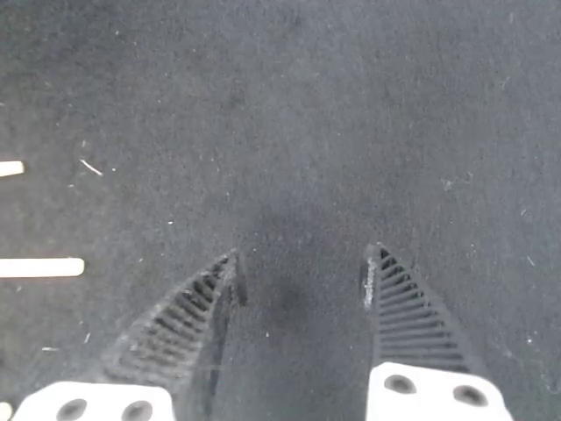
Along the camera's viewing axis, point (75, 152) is 13.9 cm out.
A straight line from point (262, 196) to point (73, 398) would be 9.3 cm long.
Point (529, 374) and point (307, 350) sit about 9.1 cm from each other.
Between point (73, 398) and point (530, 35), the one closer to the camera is point (73, 398).
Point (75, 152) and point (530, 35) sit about 18.7 cm from each other.
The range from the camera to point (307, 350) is 14.6 cm.
